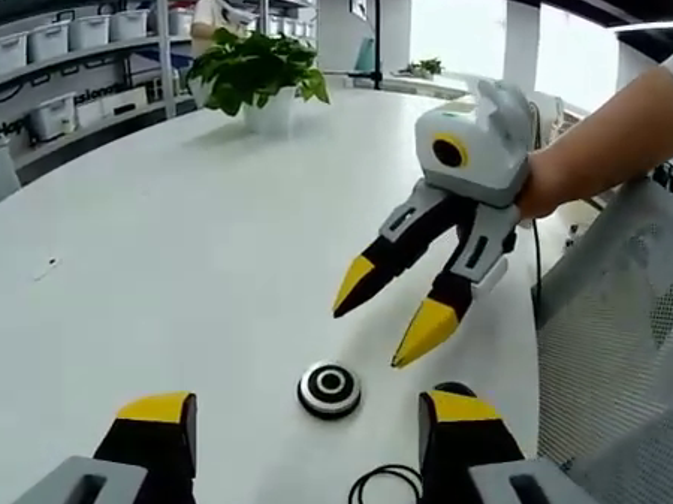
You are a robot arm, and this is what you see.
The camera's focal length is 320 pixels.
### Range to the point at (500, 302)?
0.299 metres

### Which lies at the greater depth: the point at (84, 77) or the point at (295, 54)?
The point at (84, 77)

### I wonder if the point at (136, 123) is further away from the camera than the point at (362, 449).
Yes

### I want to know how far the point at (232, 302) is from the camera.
0.289 metres

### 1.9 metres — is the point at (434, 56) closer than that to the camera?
No

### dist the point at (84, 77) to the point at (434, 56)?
4.816 metres

